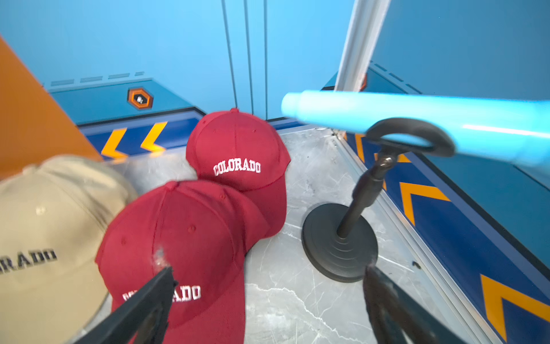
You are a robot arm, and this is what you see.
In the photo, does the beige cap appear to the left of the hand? Yes.
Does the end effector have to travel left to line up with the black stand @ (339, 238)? No.
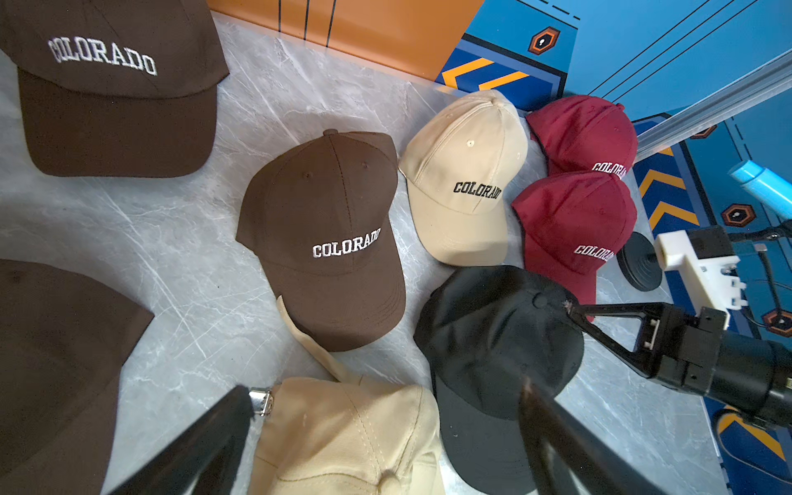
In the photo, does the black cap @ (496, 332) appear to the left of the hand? No.
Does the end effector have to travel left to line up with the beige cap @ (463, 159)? No.
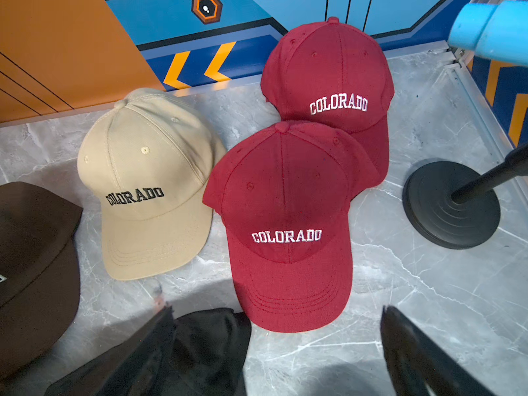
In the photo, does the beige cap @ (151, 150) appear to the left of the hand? Yes.
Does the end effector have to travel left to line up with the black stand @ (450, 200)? No.
